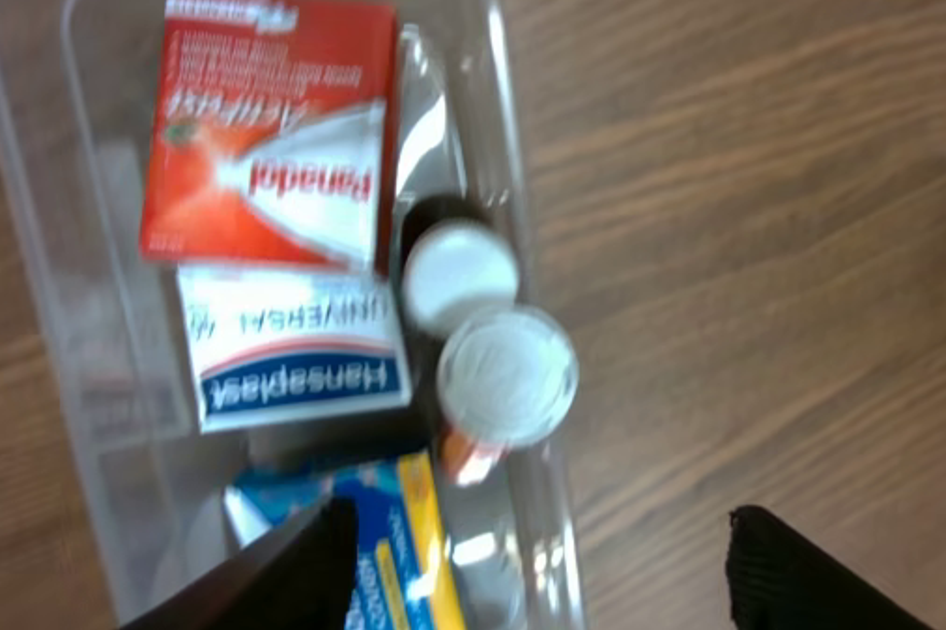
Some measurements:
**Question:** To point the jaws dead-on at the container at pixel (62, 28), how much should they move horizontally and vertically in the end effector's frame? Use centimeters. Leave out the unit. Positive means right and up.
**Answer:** -18.6, 6.9

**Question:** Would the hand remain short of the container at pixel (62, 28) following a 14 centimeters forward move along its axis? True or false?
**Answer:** True.

